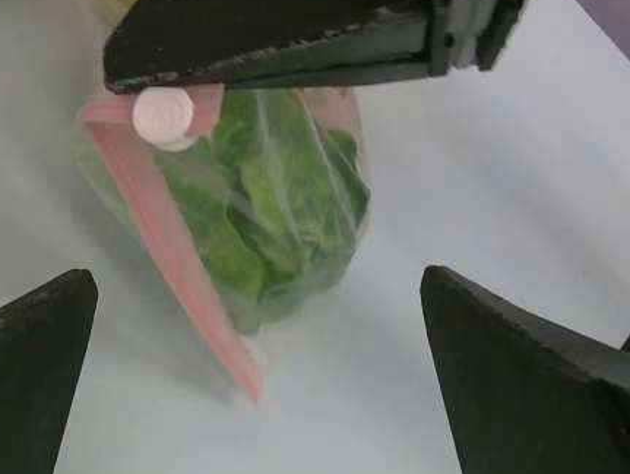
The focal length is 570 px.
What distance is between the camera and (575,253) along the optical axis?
1.530 ft

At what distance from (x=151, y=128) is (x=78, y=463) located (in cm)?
23.5

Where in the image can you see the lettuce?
[272,190]

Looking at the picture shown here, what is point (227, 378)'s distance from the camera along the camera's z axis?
33.7 cm

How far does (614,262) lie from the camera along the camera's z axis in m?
0.48

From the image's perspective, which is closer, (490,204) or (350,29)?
(350,29)

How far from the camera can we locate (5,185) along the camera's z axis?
318 mm

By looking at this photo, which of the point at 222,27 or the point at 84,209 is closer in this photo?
the point at 222,27

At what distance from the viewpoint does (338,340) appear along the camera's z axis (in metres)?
0.37

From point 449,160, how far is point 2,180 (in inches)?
12.42

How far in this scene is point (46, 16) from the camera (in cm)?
35.7

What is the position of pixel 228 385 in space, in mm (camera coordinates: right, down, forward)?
(-51, 86, 336)

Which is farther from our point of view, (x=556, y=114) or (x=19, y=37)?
(x=556, y=114)

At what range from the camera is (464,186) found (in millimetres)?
444

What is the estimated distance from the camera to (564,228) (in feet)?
1.54

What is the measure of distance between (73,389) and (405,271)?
295mm

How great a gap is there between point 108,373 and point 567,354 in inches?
10.82

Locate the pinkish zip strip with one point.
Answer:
(181, 264)

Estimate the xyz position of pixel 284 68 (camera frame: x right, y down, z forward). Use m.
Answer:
(-0.007, -0.039, 0.127)
